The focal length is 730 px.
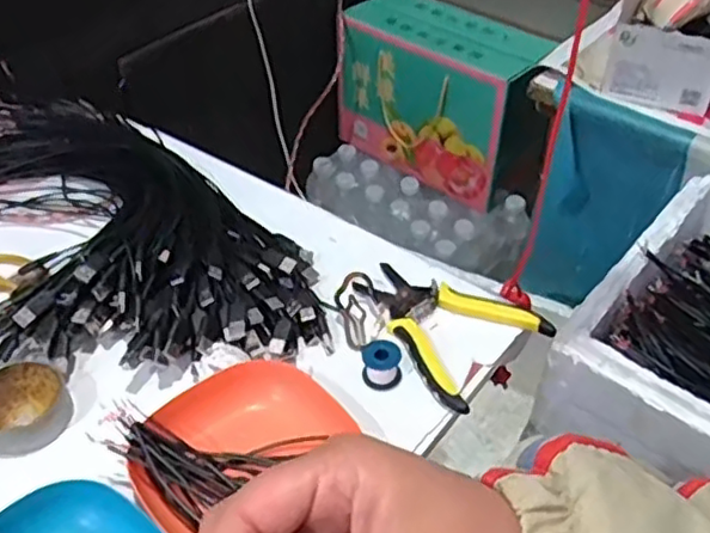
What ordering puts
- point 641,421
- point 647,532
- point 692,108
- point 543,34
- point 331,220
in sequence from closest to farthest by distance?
point 647,532
point 641,421
point 331,220
point 692,108
point 543,34

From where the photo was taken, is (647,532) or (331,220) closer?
(647,532)

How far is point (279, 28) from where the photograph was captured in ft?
3.463

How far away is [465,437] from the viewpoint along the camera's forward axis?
3.515 ft

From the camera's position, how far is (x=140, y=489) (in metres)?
0.473

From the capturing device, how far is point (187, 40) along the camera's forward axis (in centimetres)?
93.5

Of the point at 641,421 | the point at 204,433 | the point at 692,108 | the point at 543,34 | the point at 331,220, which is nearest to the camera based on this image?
the point at 204,433

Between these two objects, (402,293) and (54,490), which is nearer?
(54,490)

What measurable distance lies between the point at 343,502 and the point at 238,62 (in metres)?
0.839

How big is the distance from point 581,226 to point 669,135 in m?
0.193

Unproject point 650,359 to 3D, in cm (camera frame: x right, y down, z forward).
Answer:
(24.9, 7.8, 60.6)

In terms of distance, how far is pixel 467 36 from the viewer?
1092 mm

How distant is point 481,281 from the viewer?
1.044 m

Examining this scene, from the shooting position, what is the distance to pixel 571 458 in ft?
0.911

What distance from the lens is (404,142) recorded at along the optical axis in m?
1.182

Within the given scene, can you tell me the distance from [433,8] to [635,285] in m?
0.656

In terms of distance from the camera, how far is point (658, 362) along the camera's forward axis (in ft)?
1.987

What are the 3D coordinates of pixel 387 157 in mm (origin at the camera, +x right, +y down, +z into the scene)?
(56, -186, 1240)

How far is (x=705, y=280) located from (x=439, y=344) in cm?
31.7

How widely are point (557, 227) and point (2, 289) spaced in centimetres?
65.7

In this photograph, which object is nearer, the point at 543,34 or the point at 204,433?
the point at 204,433

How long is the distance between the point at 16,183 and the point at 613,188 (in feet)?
2.214

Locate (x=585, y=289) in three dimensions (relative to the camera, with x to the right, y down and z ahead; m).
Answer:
(0.316, 0.032, 0.991)
